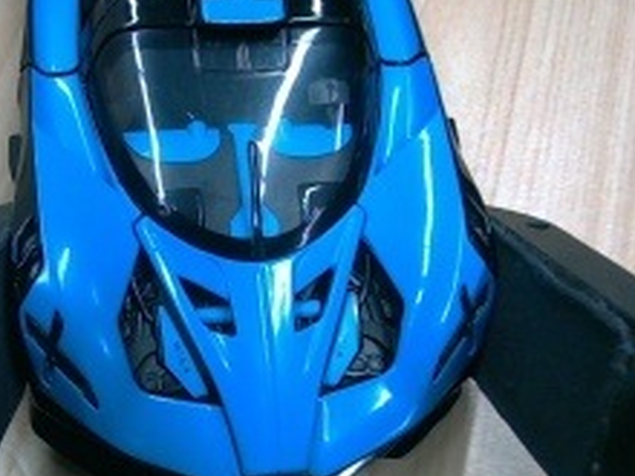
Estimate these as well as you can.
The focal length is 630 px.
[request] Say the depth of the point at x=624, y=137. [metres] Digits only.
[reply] 0.139
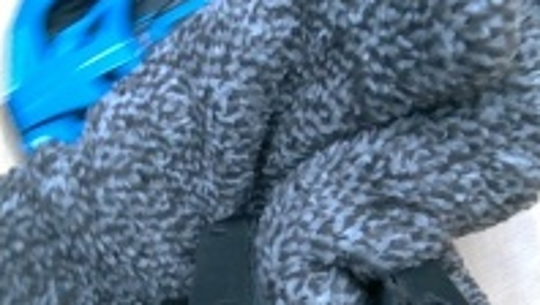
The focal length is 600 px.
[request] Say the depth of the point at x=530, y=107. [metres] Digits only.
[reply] 0.079
